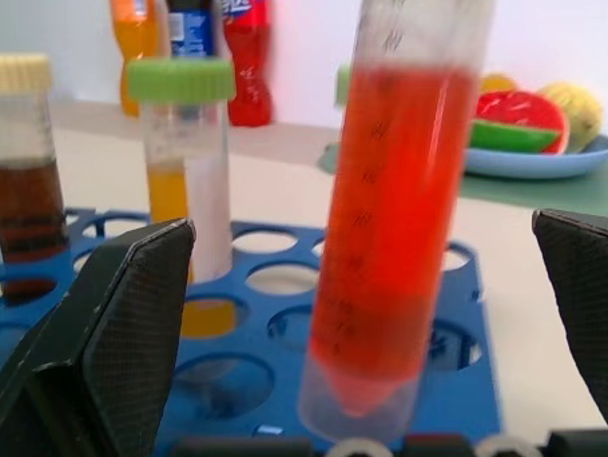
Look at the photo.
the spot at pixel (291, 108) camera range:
0.73 m
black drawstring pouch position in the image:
Not found
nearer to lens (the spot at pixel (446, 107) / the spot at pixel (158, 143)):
The spot at pixel (446, 107)
